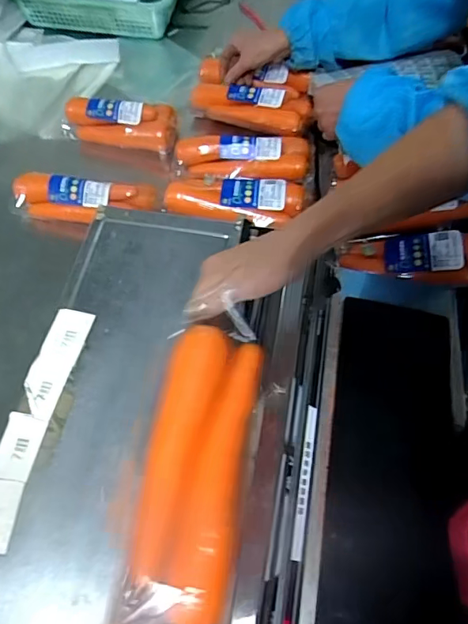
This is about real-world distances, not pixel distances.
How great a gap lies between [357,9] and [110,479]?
79.5cm

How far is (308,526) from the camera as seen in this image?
0.453m

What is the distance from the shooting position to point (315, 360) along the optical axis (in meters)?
0.527

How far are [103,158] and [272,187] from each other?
32.1 cm

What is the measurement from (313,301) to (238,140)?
0.362m

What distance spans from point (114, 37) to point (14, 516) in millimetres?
942

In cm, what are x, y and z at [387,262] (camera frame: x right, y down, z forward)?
(21.5, -6.9, 66.9)

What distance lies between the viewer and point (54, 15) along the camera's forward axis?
0.941 metres

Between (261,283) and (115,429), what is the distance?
0.193 meters

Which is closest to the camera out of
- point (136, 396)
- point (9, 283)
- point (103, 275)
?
point (136, 396)

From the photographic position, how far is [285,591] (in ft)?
1.380

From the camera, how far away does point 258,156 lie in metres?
0.777

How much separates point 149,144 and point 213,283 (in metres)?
0.512

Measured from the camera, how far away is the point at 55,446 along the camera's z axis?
0.434m

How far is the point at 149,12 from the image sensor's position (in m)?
0.910

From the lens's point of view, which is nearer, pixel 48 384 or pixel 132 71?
pixel 48 384

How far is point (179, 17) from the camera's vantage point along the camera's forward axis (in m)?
1.026

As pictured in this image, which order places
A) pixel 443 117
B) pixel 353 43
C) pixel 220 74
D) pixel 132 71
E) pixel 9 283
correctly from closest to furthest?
pixel 443 117
pixel 9 283
pixel 353 43
pixel 220 74
pixel 132 71

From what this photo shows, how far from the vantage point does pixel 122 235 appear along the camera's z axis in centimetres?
54.4

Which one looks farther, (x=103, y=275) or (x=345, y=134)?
(x=345, y=134)

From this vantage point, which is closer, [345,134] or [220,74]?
[345,134]

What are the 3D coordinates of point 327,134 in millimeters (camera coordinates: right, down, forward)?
(137, -259, 697)

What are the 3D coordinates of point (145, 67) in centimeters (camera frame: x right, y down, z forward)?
(-18.3, -50.3, 98.3)
